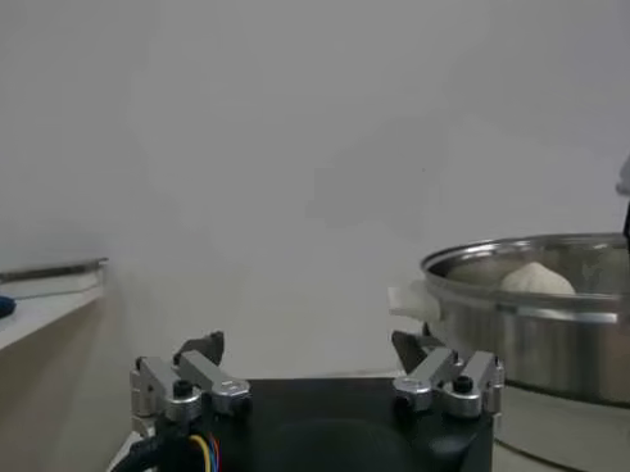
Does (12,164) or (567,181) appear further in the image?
(567,181)

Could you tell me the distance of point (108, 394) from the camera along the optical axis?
665 mm

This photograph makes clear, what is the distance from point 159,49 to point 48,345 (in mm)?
494

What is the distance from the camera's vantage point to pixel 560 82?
658mm

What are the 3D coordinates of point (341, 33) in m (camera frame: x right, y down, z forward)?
(0.039, -0.298, 0.627)

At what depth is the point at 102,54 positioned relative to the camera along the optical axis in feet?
1.977

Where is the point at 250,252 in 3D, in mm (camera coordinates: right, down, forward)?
(-101, 25, 654)

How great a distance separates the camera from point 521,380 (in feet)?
0.988

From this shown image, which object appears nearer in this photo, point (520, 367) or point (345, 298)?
point (520, 367)

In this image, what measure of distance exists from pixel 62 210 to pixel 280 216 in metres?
0.336

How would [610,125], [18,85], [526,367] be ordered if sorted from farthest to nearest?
1. [610,125]
2. [18,85]
3. [526,367]

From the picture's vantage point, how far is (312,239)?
2.163 ft

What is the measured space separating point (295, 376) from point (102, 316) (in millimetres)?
327

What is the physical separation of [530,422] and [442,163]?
1.416 feet

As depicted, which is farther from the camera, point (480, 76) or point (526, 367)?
point (480, 76)

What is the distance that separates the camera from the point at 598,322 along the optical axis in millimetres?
270

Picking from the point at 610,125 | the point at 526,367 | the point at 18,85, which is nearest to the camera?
the point at 526,367

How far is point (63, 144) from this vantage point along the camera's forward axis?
0.611m

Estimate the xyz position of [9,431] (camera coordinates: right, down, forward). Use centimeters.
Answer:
(-50.5, 32.3, 65.5)

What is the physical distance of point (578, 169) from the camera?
2.217 ft

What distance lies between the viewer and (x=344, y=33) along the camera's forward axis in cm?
62.7

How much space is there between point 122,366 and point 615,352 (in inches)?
25.50

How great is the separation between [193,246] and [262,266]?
0.112m
